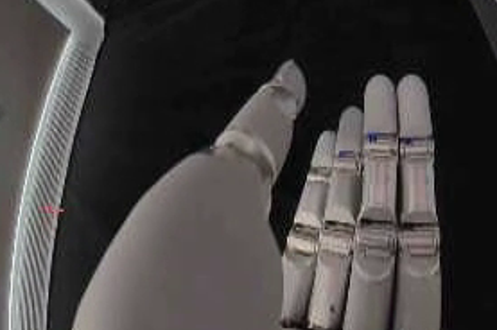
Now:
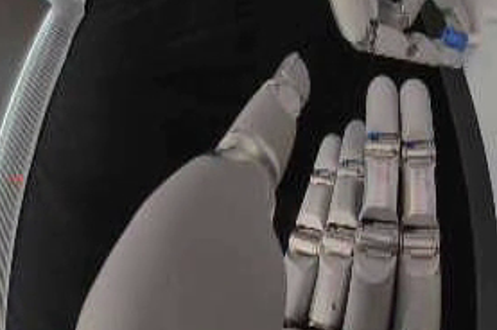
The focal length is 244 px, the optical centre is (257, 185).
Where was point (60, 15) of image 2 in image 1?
[80, 40]
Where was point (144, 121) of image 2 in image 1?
[177, 142]
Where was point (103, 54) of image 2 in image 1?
[127, 76]
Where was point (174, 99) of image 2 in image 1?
[207, 117]
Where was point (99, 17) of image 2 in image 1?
[119, 38]
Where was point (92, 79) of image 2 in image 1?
[118, 102]
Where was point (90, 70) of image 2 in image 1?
[115, 93]
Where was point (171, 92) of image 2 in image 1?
[203, 110]
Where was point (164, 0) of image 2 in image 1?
[185, 15]
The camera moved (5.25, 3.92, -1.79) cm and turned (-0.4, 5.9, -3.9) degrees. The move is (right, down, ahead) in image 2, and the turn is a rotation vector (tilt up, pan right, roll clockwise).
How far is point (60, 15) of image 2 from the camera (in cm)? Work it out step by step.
In image 1: (80, 40)
Lens distortion: too large to triangulate
Depth ≈ 110.2 cm
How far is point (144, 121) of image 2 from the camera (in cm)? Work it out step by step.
In image 1: (177, 142)
Lens distortion: too large to triangulate
Depth ≈ 86.4 cm
